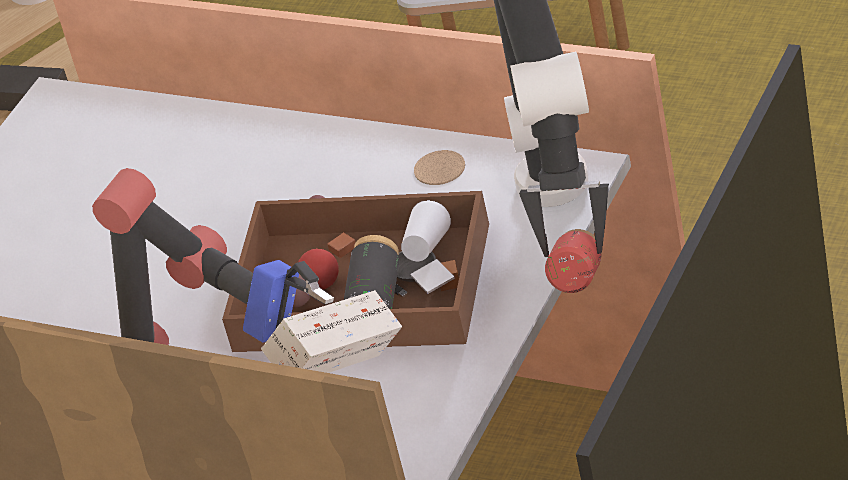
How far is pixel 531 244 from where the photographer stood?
4.848 m

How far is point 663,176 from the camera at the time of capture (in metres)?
5.163

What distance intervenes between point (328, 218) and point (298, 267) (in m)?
0.537

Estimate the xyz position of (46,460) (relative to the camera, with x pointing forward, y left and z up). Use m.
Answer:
(4.607, 0.607, -0.355)

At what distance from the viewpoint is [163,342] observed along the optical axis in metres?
4.672

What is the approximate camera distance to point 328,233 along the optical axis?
4.964 meters

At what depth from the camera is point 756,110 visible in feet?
14.987

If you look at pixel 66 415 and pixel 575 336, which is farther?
pixel 575 336

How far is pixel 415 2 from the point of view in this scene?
592.9 cm

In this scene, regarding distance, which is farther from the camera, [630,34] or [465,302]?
[630,34]

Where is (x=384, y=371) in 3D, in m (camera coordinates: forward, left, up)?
(4.674, 0.064, -0.215)

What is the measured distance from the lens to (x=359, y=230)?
16.238 feet

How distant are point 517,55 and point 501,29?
9.31 inches

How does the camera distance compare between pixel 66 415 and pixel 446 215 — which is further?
pixel 446 215

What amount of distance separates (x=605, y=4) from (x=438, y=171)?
1654 millimetres

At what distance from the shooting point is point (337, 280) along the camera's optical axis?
4.864 m

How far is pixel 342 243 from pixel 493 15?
1.832m
